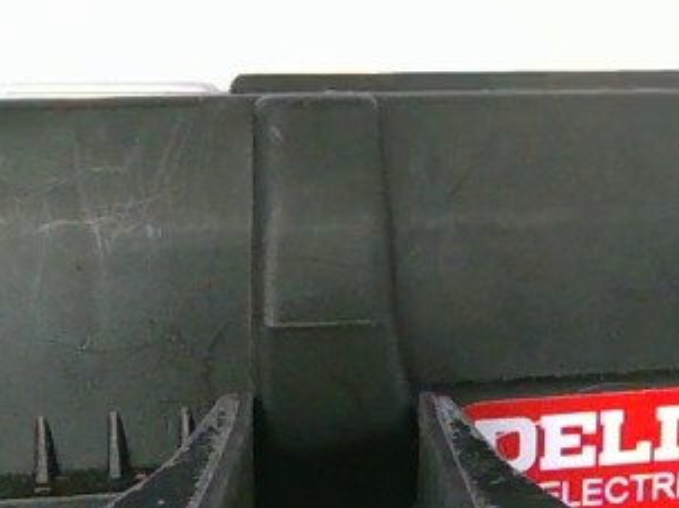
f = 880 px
point (19, 399) z-depth - 16.0 centimeters.
measured depth of the red label seen at (639, 444) - 17.4 centimeters.
point (655, 274) depth - 17.6 centimeters.
camera-to-toolbox seen at (68, 265) distance - 16.4 centimeters.
viewer distance to point (209, 488) - 9.9 centimeters.
